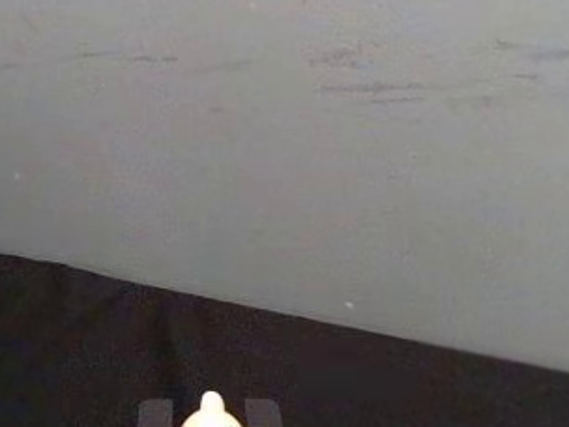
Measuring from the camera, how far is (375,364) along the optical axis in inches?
17.71

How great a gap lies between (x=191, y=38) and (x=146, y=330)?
7.69 inches

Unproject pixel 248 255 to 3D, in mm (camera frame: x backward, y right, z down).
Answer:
(-513, -26, 29)

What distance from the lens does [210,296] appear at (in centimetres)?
54.3

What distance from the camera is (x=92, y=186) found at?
1.802 feet

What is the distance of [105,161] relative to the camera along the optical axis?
1.751 ft

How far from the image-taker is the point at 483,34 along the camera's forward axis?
389mm

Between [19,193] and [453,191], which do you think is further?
[19,193]

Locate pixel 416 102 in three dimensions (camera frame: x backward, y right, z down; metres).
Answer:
(-0.419, 0.071, -0.062)

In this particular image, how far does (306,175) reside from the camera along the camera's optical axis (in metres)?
0.467

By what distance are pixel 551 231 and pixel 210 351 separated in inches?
8.26

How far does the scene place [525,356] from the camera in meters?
0.456

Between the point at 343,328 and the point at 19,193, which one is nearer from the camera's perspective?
the point at 343,328

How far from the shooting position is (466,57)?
397 millimetres

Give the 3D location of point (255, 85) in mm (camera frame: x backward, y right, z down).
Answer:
(-456, -18, -79)

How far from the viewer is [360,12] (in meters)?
0.411

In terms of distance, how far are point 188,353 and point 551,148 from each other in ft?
0.792

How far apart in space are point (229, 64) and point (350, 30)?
0.269 ft

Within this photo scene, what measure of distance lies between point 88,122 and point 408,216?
23.8 centimetres

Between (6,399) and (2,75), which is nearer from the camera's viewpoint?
(6,399)
